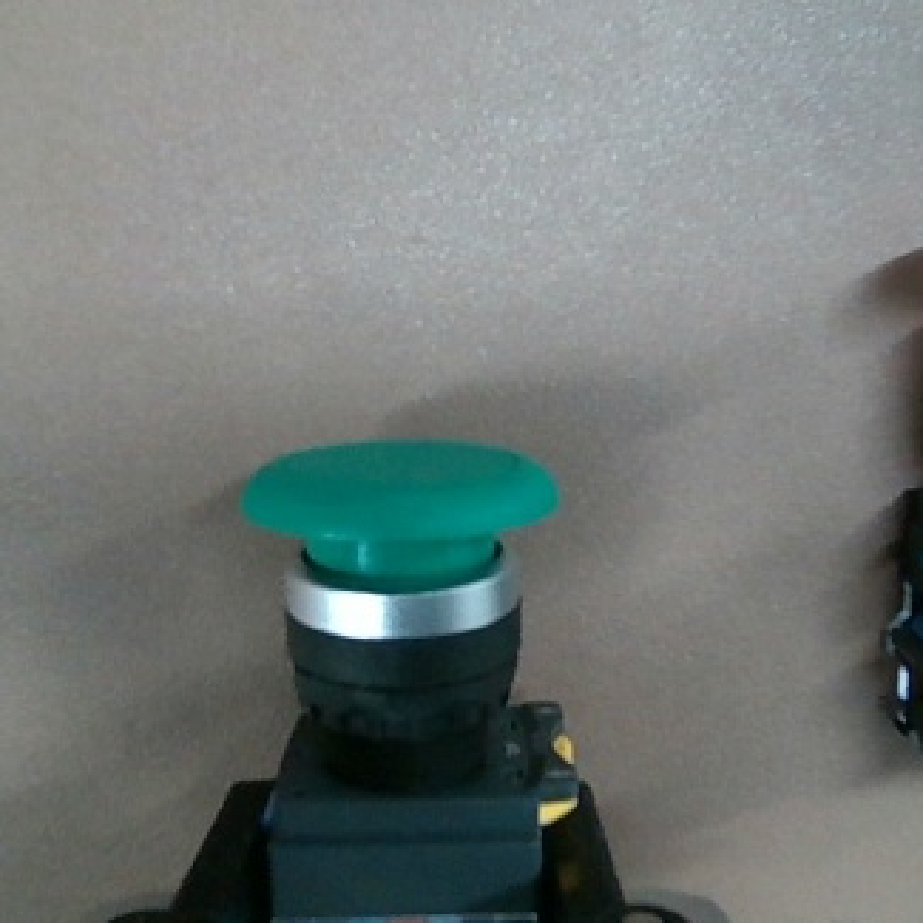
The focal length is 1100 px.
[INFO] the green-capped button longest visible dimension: 1.3 inches
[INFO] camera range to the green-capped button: 4.8 inches
